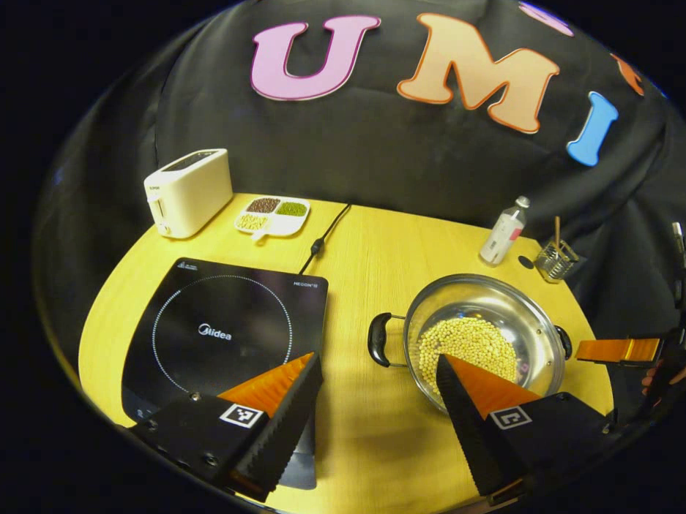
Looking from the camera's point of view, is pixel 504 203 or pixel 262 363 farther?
pixel 504 203

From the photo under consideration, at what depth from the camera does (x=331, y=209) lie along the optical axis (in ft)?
1.859

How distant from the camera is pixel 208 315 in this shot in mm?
258

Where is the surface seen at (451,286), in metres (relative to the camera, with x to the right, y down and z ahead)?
(0.152, 0.047, 0.303)

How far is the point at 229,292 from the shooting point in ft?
0.952

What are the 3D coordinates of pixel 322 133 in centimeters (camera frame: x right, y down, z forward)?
(-5.6, -30.7, 44.9)

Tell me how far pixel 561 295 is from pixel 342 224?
59.2cm

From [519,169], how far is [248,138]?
0.661 meters

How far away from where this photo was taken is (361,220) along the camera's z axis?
543 mm

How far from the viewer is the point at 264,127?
452mm

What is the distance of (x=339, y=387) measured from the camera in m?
0.251

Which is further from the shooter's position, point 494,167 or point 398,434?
point 494,167

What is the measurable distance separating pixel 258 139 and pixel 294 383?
571mm

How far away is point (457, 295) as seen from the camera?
1.028 feet

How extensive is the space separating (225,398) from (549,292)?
63.6cm

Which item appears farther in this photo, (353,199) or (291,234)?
(353,199)

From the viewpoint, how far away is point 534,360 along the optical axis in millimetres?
235

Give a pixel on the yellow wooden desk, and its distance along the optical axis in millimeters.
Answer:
(366,432), 202 millimeters
